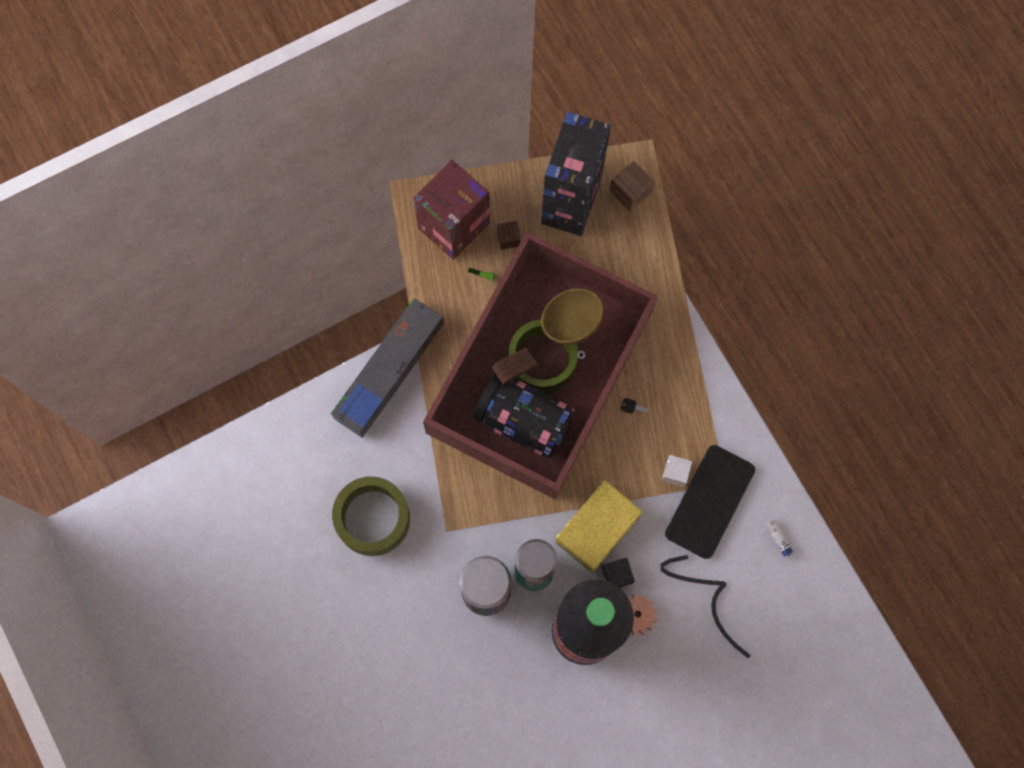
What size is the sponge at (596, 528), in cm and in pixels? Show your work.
Actual size ≈ 10.5 cm
Opposite edges: (573, 556), (624, 496)
Size in pixels = √((624 - 573)² + (556 - 496)²) = 79 px
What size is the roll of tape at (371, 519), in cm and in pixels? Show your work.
Actual size ≈ 10.4 cm
Opposite edges: (371, 476), (371, 555)
Size in pixels = 555 - 476 = 79 px
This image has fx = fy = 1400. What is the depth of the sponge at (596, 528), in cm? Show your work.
Distance from the camera = focal length · actual size / size in pixels = 1400 · 10.5 / 79 = 186.1 cm
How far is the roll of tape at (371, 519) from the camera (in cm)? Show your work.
Distance from the camera = focal length · actual size / size in pixels = 1400 · 10.4 / 79 = 184.3 cm
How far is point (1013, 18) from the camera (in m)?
2.98
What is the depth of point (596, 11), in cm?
298.1
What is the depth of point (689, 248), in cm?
285.2
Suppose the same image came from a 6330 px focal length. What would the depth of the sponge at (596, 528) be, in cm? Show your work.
Distance from the camera = focal length · actual size / size in pixels = 6330 · 10.5 / 79 = 841.3 cm
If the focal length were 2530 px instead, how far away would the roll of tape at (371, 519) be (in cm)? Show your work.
Distance from the camera = focal length · actual size / size in pixels = 2530 · 10.4 / 79 = 333.1 cm
